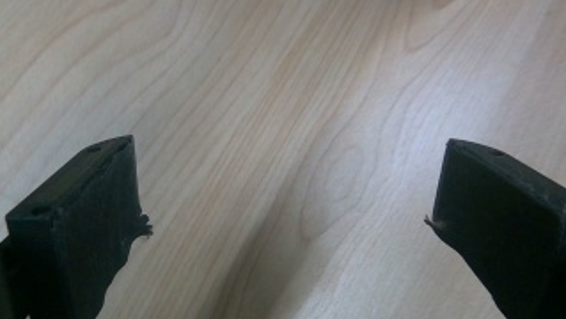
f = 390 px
The surface at (x=467, y=41) and the surface at (x=265, y=137): which one is nearer to the camera? Answer: surface at (x=265, y=137)
what is distance of the surface at (x=259, y=273) to the camera
I need it in mm. Just the number. Answer: 147
Does the surface at (x=288, y=201) sit beyond the 400 millimetres mark from the camera? Yes or no? Answer: No
Range to the surface at (x=233, y=273)? I need it in mm. Just the number. Answer: 146
For this image, determine the depth of the surface at (x=291, y=89). I need it in mm. Just the number. Answer: 165
Give me the range from the camera to the surface at (x=453, y=311). I need it in mm. Just the number. Answer: 156
Based on this photo, what's the distance between the surface at (x=265, y=137) and the surface at (x=259, y=273)? I need it in mm. Just the number. Answer: 54
